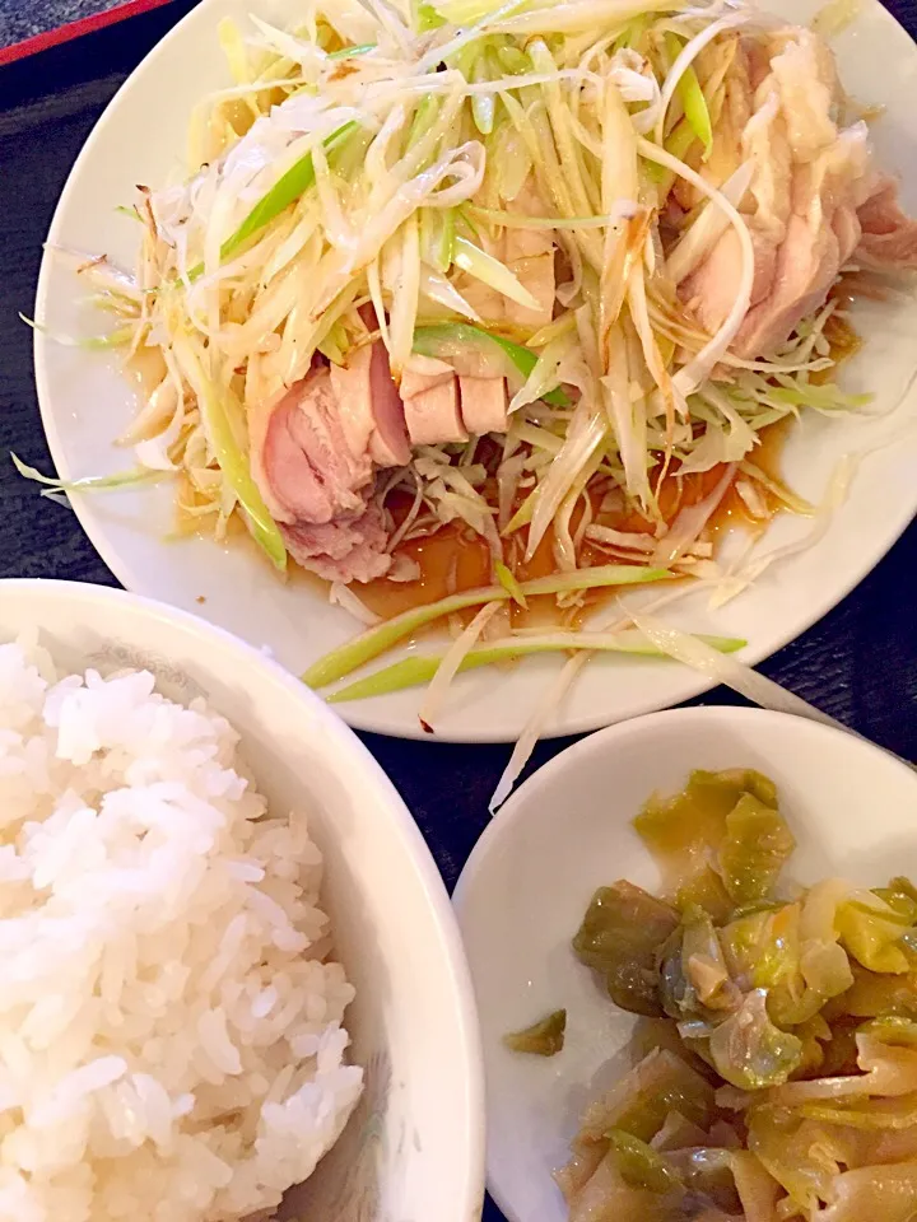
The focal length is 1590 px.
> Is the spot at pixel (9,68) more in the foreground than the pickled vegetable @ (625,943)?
No
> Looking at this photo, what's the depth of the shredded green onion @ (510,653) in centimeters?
Approx. 36.0 cm
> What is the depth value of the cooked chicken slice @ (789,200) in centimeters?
Approx. 34.2 cm
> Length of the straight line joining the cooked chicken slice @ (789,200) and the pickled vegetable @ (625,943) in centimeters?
Approx. 16.3 cm
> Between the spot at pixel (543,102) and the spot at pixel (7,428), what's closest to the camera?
The spot at pixel (543,102)
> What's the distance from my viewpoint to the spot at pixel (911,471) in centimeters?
Approx. 35.0 cm
